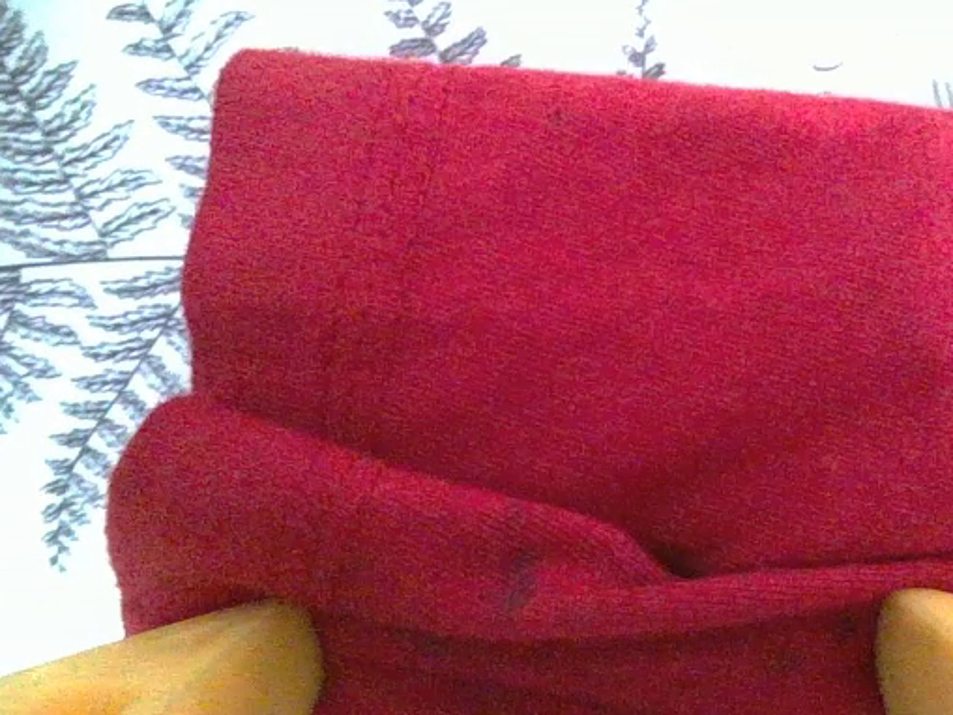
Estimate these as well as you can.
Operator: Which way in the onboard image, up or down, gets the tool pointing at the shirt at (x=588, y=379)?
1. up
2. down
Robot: 1
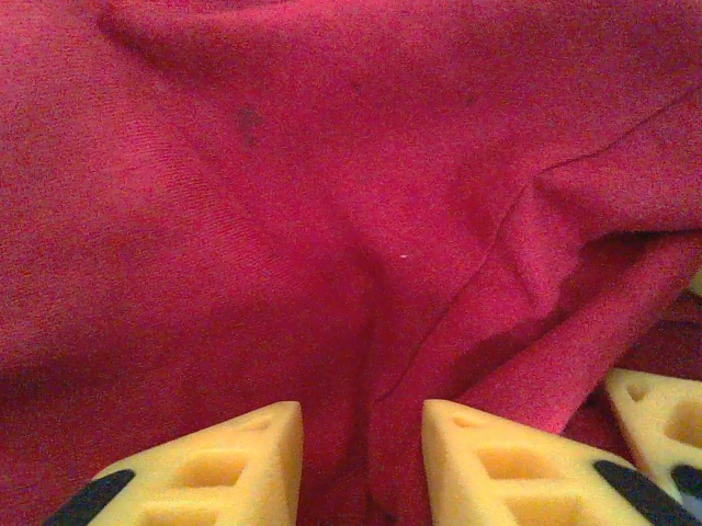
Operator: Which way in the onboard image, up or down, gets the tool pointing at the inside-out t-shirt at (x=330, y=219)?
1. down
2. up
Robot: 2
